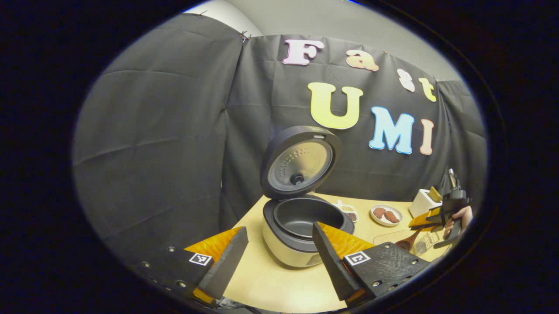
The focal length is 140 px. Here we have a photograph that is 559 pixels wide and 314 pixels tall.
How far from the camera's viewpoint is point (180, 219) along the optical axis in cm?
57.7

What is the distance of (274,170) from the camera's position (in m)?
0.379

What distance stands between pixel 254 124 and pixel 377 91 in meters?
0.893

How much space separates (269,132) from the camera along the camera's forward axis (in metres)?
0.890

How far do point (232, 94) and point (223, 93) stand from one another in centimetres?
6.9

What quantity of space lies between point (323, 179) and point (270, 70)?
89.7 cm

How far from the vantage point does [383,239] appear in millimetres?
389

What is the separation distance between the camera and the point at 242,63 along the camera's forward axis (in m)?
0.771

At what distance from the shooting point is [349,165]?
0.820 meters

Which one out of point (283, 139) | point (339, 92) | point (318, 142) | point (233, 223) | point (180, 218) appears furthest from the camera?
point (233, 223)

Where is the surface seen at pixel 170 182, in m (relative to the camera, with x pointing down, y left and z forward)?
(0.124, 0.561, 0.544)

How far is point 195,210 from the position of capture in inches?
26.87

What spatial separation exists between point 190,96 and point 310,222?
3.002 ft

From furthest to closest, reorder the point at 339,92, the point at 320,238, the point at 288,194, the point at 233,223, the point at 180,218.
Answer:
the point at 233,223 → the point at 339,92 → the point at 180,218 → the point at 288,194 → the point at 320,238

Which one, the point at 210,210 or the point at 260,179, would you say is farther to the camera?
the point at 210,210

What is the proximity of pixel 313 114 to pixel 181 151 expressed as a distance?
0.806 meters

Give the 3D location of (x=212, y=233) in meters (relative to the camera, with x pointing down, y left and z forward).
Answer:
(0.577, 0.484, 0.782)

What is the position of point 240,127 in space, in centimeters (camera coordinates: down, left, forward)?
(-26.2, 26.5, 88.5)

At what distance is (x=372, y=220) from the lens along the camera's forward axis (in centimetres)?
54.5

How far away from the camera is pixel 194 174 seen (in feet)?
2.242

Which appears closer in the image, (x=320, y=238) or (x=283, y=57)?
(x=320, y=238)

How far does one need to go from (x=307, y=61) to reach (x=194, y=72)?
0.748 m

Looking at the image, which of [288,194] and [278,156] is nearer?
[278,156]
